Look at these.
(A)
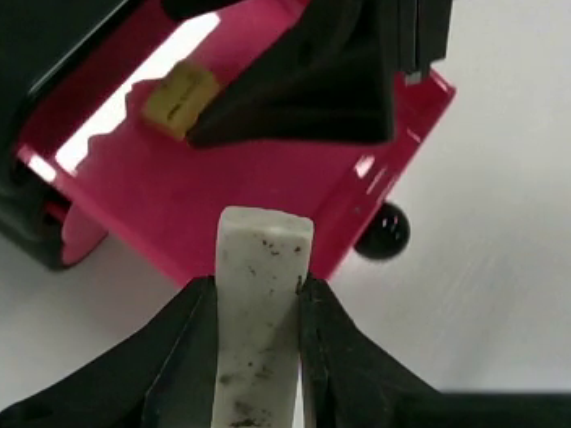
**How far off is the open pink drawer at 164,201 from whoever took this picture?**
290 mm

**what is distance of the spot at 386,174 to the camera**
297 mm

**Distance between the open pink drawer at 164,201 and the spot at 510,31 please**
363 mm

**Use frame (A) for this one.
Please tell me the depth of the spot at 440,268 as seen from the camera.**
431 mm

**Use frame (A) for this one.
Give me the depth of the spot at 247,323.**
140 mm

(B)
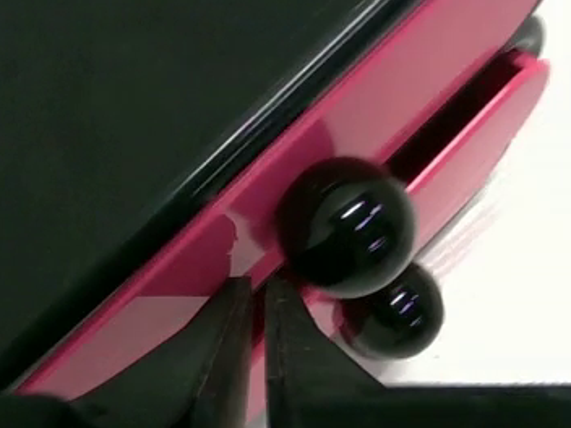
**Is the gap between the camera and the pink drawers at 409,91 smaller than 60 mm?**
no

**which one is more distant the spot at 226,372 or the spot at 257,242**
the spot at 257,242

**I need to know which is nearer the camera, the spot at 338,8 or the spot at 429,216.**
the spot at 338,8

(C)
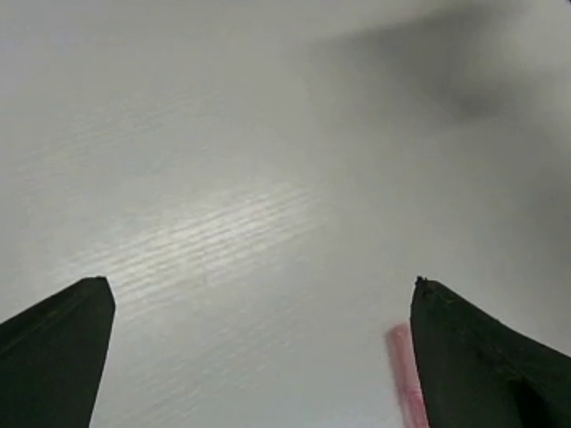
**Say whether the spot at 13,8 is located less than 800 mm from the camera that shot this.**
yes

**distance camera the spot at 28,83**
329 mm

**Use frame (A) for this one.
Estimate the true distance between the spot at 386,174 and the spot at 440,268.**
156 mm

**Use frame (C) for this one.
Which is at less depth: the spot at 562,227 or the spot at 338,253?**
the spot at 338,253

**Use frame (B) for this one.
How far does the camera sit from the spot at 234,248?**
126 mm

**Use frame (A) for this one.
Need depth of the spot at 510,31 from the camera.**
521 mm

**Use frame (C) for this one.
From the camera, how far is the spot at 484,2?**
519 mm

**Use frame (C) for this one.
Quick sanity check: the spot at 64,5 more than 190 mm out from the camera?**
yes

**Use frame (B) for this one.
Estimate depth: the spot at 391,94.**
132 mm

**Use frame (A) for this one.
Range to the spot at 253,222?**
133 mm

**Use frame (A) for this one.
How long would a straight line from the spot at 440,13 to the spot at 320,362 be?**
134 mm

